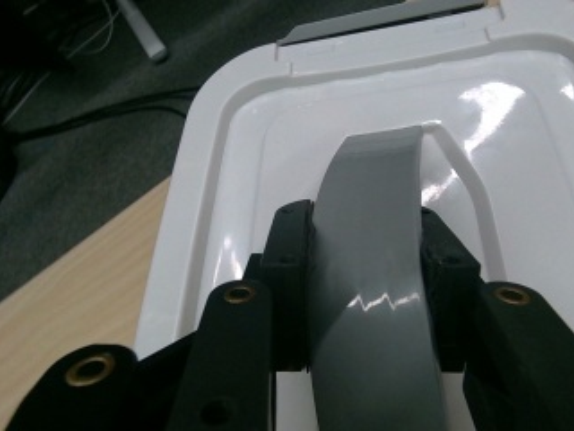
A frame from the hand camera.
**Question:** How far does the camera sit from the point at column 76, row 65? Round it.
**Answer:** Somewhere near 1.7 meters.

**Question:** Depth of the point at column 83, row 211 from the viewer? Round it.
**Answer:** Around 1.3 meters.

**Question:** Could you estimate how much farther the point at column 81, row 318 is from the camera than the point at column 217, row 302? Round it.
**Answer:** Depth difference is 0.2 meters.

**Question:** Which one's further back, the point at column 85, row 234 or the point at column 253, row 290?
**Answer:** The point at column 85, row 234 is more distant.

**Question:** Camera distance of the point at column 83, row 175? Round it.
**Answer:** Approximately 1.3 meters.

**Question:** Length of the straight line joining the point at column 85, row 234 and the point at column 253, row 290? Round it.
**Answer:** That's roughly 1.3 meters.

**Question:** Measure the straight-line distance from the point at column 83, row 175 to the point at column 76, row 65. Round it.
**Answer:** Approximately 0.6 meters.

